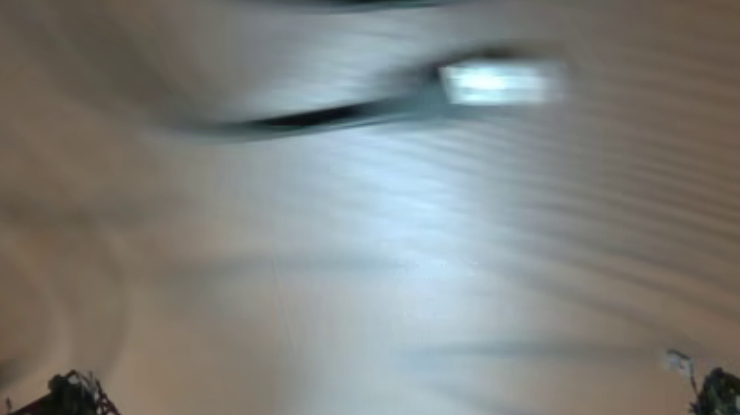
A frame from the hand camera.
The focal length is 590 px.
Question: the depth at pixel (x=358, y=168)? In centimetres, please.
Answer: 19.0 centimetres

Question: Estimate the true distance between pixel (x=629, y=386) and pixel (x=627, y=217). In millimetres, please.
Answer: 71 millimetres

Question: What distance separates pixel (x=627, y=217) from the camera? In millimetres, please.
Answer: 172 millimetres

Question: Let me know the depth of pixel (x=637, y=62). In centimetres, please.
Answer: 14.9 centimetres

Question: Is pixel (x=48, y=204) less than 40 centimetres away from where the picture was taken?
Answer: yes

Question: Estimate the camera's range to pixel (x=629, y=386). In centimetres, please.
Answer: 20.6 centimetres

